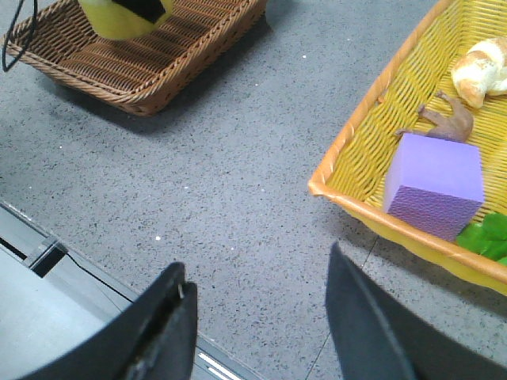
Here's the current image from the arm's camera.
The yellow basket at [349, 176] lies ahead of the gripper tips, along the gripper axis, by 22.4 centimeters.
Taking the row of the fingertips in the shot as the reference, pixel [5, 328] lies below it.
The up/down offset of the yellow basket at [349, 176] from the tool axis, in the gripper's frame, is 4.5 centimeters down.
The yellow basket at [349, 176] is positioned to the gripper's right.
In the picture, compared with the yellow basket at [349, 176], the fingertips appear lower.
